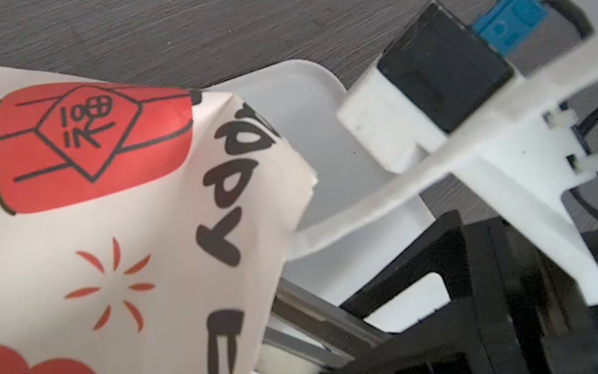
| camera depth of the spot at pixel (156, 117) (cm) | 15 |
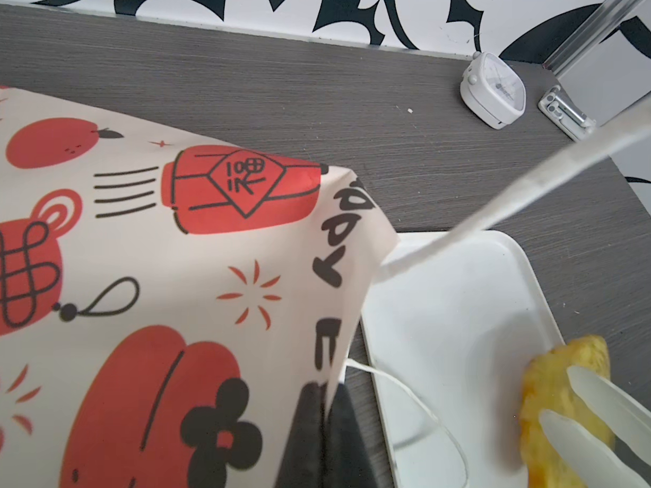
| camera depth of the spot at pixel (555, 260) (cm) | 44 |
